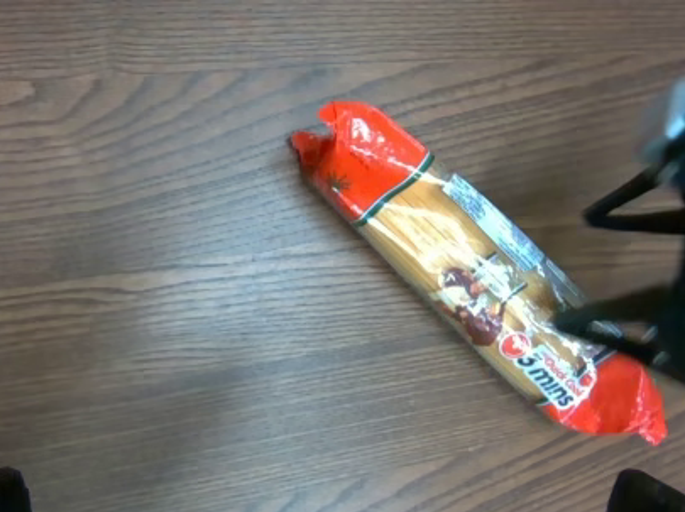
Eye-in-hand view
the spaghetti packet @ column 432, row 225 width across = 78 mm.
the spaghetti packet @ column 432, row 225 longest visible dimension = 331 mm.
